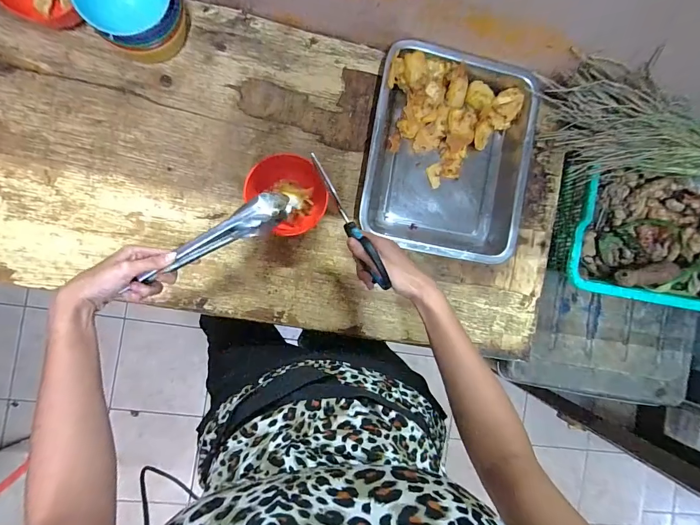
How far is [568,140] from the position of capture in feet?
1.876

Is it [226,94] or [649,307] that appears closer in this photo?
[226,94]

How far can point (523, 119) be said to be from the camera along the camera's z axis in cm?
56.6

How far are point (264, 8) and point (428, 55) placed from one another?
25.0 cm

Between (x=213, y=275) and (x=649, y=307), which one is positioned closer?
(x=213, y=275)

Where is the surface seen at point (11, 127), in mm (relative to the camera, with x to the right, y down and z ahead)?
(-457, -182, 486)

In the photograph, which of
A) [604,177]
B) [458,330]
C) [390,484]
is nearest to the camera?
[390,484]

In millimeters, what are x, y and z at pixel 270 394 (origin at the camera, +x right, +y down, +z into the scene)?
(-85, 140, 384)

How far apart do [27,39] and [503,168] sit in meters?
0.711

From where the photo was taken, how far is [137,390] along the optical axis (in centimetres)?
107.9

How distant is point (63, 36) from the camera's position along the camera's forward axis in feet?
1.617

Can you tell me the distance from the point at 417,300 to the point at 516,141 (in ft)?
1.097

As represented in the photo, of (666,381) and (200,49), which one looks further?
(666,381)

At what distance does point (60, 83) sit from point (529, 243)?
74.1 cm

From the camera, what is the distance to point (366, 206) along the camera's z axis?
0.517m

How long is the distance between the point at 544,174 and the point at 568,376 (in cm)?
37.9

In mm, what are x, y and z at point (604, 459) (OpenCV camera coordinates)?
(1020, 786, 1440)

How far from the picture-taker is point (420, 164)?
1.859 feet

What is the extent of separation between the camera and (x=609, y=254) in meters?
0.652

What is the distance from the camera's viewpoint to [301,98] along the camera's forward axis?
546 mm

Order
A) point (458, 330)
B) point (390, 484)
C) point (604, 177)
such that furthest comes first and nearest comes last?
point (604, 177) → point (458, 330) → point (390, 484)

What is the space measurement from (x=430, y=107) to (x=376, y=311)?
12.60 inches

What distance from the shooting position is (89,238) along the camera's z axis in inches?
19.82
